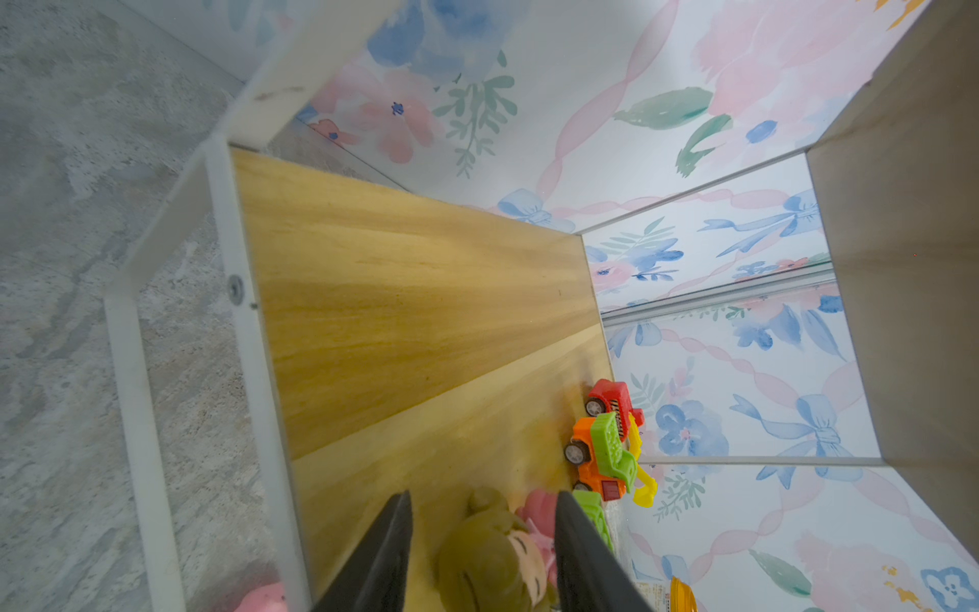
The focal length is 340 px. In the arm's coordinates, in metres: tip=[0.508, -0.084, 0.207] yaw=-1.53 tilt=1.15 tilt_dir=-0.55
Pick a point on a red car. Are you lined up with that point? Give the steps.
Red car: pixel (607, 398)
Spot straight below the gripper: (226, 490)
Offset right in the image ≈ 0.167 m
Offset up in the image ≈ 0.052 m
Image right, in the arm's axes = (cos(yaw), sin(yaw)) = (cos(-1.53), sin(-1.53)) = (0.041, -0.999)
Image up, in the arm's axes = (-sin(yaw), cos(yaw)) = (0.999, 0.041)
Move = offset right · image right + offset up · image up = 0.167 · (0.041, -0.999) + 0.052 · (0.999, 0.041) = (0.059, -0.165) m
New position = tip + move = (0.508, -0.084) + (0.059, -0.165) = (0.567, -0.249) m
Distance to move = √(0.059² + (-0.165)²) = 0.175 m
Lined up (within 0.02 m)? 0.175 ≥ 0.02, so no
